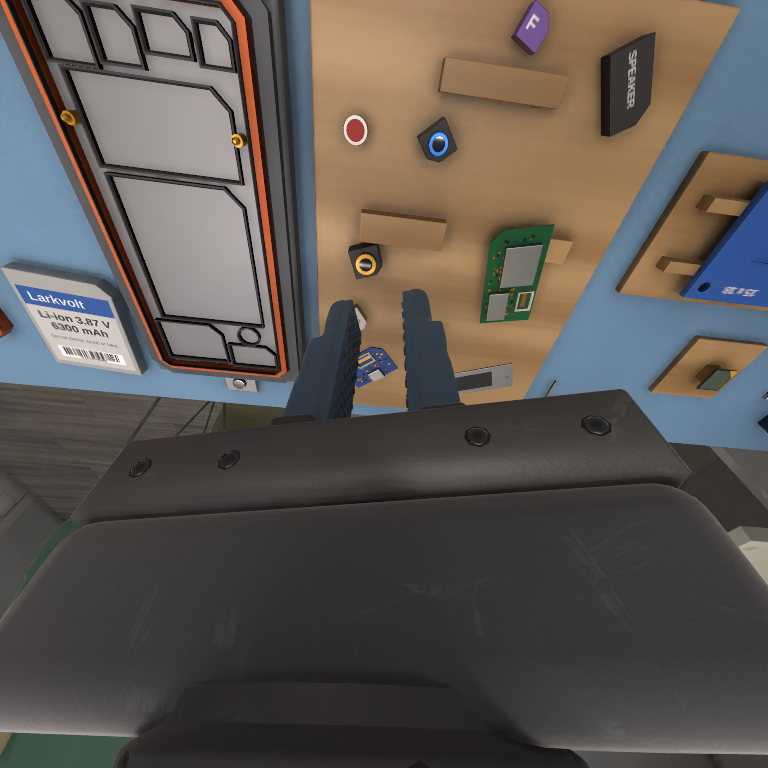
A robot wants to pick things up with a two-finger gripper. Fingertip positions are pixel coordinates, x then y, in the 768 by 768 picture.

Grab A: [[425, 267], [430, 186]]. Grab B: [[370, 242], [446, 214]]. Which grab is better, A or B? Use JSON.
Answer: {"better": "A", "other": "finger_hits_object"}

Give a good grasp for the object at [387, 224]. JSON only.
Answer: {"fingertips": [[371, 292], [382, 185]]}

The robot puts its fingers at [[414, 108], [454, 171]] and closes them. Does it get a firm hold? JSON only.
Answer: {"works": true}

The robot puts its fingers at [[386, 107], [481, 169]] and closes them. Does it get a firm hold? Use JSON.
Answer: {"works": true}

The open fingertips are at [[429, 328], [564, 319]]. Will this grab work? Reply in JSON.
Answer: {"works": false, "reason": "slips"}

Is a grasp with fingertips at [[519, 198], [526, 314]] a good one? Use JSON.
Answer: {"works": false, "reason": "slips"}

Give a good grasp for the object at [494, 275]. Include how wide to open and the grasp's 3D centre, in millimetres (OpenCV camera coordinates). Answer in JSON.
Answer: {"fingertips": [[461, 268], [586, 258]], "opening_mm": 68, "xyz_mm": [78, -67, 179]}

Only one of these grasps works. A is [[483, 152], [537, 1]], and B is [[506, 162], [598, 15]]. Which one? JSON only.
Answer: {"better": "B", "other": "blocked"}

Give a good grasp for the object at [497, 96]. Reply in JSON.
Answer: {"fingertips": [[421, 61], [576, 97]]}

